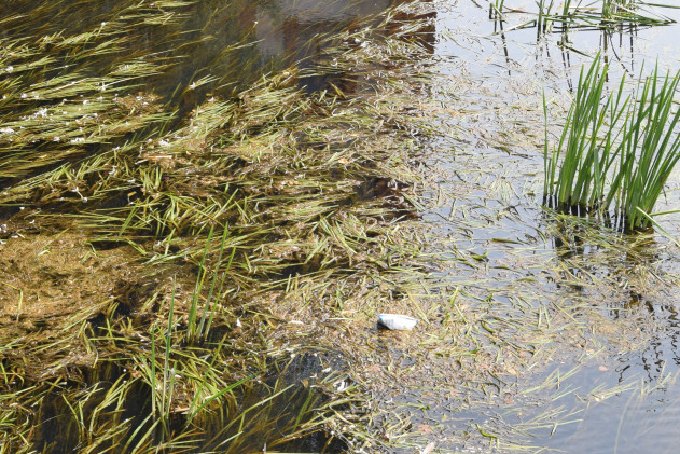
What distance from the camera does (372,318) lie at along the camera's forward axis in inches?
105

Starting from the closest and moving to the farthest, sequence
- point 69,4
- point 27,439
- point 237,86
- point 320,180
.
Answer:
point 27,439, point 320,180, point 237,86, point 69,4

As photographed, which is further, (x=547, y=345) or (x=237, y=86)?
(x=237, y=86)

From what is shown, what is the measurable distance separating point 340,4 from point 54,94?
2.24 m

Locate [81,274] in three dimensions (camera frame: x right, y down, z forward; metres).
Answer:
(-1.00, 0.18, 2.84)

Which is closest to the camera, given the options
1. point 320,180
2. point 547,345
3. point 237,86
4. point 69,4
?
point 547,345

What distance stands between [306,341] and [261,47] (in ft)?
8.98

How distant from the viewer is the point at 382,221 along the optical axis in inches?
127

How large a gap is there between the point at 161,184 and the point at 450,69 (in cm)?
199

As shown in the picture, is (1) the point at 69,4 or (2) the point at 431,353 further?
(1) the point at 69,4

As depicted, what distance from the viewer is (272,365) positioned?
249cm

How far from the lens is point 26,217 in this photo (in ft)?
10.3

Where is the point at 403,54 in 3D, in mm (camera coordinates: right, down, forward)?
(386, -1068, 4717)

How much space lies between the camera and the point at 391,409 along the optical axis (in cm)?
233

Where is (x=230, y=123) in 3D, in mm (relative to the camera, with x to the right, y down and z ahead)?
(-579, -545, 3912)

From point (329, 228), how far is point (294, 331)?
63cm

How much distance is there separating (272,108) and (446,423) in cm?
226

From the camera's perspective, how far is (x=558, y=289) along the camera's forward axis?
285cm

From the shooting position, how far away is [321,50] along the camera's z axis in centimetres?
480

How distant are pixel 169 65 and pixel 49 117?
0.93 metres

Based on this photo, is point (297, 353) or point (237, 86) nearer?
point (297, 353)

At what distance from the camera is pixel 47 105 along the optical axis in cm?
401

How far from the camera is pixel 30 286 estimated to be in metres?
2.76
